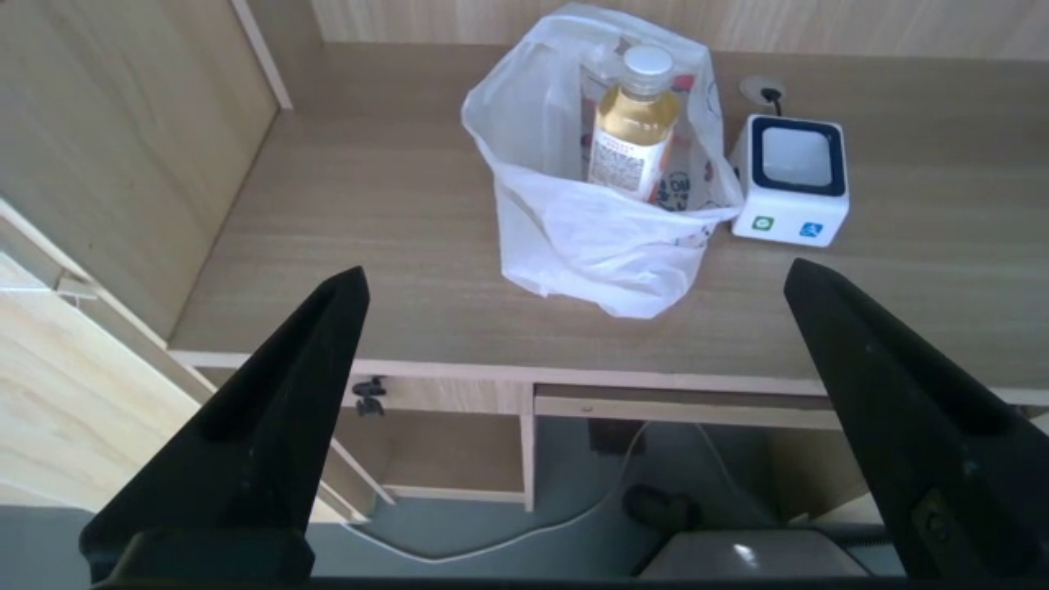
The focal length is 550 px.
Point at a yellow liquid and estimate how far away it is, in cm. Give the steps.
Location: (635, 120)
Edges: (596, 111), (674, 121)
Apparent span = √((674 − 596)² + (121 − 111)²) = 79 px
True span ≈ 6.0 cm
Distance = focal length × true span ÷ apparent span = 550 × 6.0 ÷ 79 = 41.8 cm
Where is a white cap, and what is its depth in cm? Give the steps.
Location: (646, 58)
Edges: (645, 94), (649, 47)
Apparent span = √((649 − 645)² + (94 − 47)²) = 47 px
True span ≈ 3.5 cm
Distance = focal length × true span ÷ apparent span = 550 × 3.5 ÷ 47 = 41.0 cm
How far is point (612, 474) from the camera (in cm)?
106.9
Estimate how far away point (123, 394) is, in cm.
51.3
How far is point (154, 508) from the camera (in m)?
0.072
